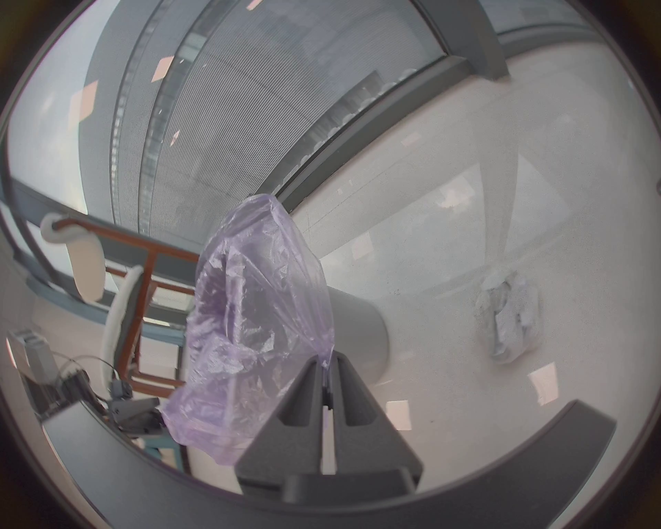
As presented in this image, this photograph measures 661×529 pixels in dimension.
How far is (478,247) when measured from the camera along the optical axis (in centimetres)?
19.7

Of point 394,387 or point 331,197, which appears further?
point 331,197

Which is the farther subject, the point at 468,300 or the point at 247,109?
the point at 247,109

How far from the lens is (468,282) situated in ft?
0.647

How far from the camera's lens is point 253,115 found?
388 millimetres

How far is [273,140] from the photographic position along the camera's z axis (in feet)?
1.526

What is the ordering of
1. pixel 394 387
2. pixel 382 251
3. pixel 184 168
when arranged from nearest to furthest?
pixel 394 387 → pixel 382 251 → pixel 184 168

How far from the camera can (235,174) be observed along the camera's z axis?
0.545m

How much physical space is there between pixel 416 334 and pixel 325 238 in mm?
299

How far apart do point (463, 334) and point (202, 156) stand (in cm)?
79.2

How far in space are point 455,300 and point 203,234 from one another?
3.245 ft

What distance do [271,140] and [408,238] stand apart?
0.494 meters

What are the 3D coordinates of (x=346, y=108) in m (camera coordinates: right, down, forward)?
(0.046, -0.439, 0.400)

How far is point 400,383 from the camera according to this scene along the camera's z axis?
218mm

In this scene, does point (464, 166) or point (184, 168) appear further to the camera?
point (184, 168)

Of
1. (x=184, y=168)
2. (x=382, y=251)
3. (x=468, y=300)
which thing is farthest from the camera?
(x=184, y=168)

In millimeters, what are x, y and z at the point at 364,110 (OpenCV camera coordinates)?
(97, -435, 402)

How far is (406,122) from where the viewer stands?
35.0 centimetres

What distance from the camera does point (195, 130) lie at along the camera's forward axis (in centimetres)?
37.8

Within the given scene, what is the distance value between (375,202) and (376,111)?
0.891 feet

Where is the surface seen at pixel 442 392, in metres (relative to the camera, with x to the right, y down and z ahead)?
(0.145, 0.164, 0.176)

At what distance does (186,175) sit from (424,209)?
75.6 cm

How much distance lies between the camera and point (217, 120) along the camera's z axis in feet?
1.233
